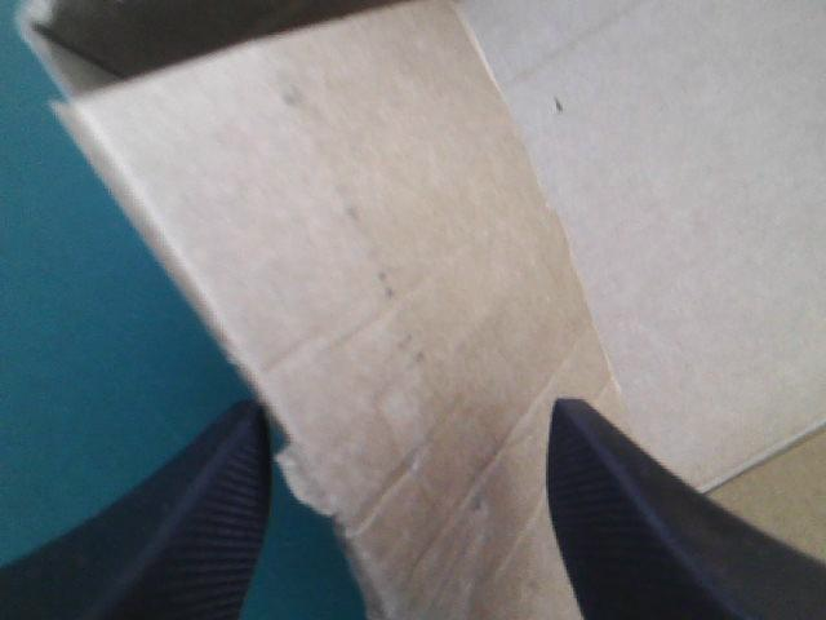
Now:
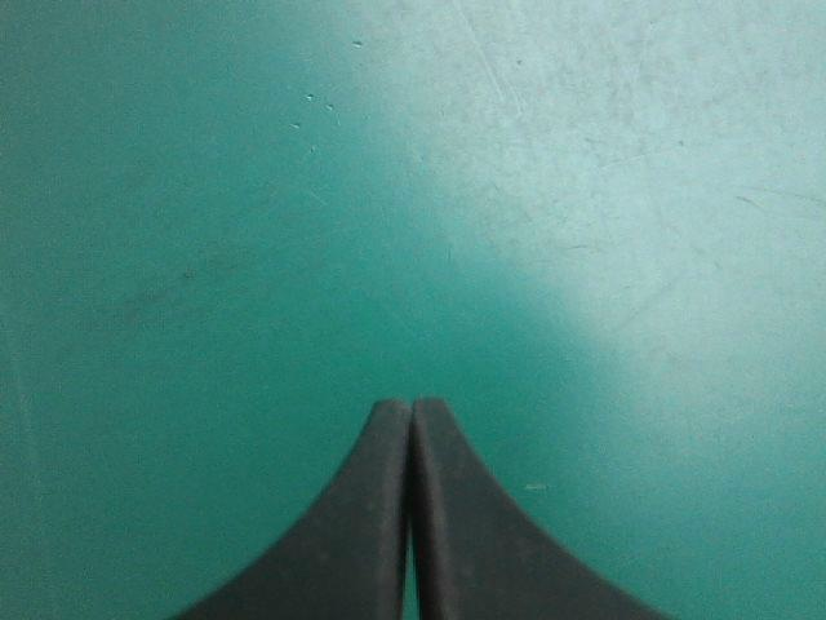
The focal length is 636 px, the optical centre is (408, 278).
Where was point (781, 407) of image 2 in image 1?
out of view
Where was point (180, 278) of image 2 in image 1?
out of view
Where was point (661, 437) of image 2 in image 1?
out of view
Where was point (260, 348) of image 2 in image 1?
out of view
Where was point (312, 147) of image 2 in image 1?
out of view
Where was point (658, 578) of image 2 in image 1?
out of view
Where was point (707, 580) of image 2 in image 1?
out of view
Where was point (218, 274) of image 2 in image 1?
out of view
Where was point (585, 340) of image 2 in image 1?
out of view
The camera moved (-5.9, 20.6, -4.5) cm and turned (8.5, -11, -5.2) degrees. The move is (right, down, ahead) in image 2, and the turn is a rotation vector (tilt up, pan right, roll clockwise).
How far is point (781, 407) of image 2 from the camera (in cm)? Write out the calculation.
Match in image 1: out of view, so can't triangulate
Depth by eye ≈ 23.5 cm
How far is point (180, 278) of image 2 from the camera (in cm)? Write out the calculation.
Match in image 1: out of view, so can't triangulate
Depth by eye ≈ 28.1 cm
